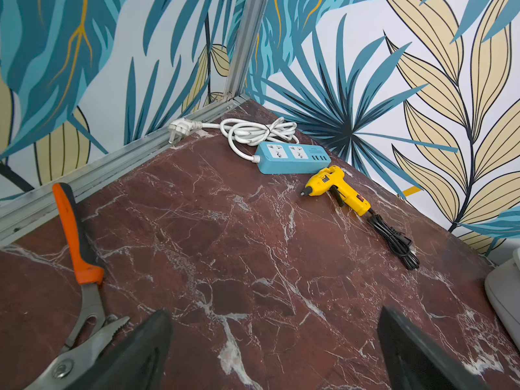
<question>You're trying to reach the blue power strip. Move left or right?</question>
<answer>right</answer>
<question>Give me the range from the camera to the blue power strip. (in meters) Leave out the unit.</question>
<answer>0.396</answer>
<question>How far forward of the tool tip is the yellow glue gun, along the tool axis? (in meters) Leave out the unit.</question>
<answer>0.317</answer>
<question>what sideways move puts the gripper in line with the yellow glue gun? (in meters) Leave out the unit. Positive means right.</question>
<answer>0.102</answer>
